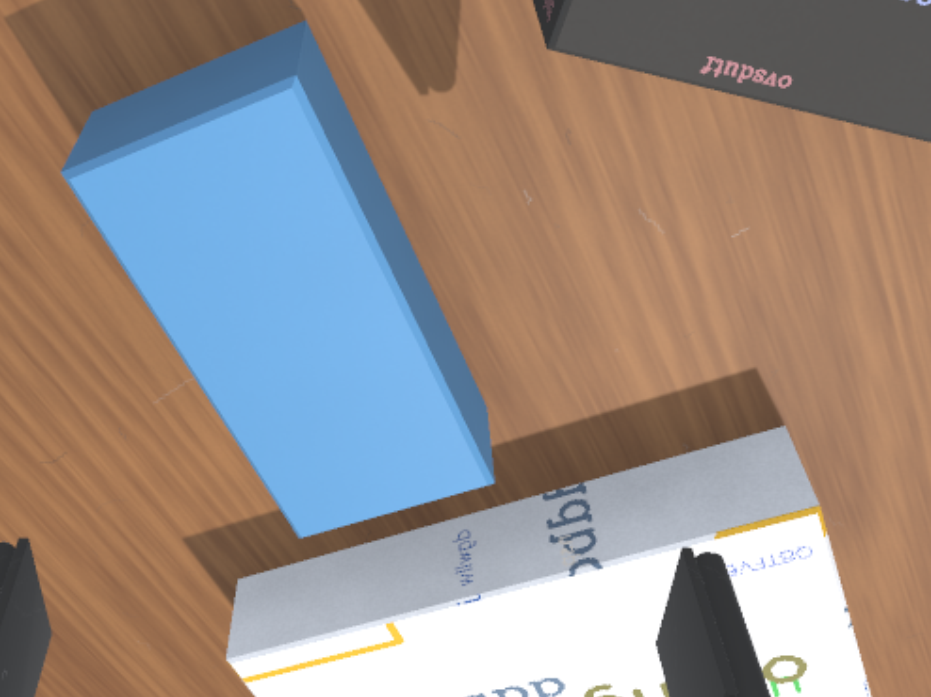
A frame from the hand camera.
the block seen at 287,283 left-right offset from the fingertips = 1.1 centimeters to the left
viewer distance to the box seen at 560,643 = 22.1 centimeters
the box seen at 560,643 L/R of the fingertips = right
remaining stroke from fingertips to the block seen at 287,283 = 4.8 centimeters
side offset from the gripper to the spot at 217,100 = 2.0 centimeters to the left
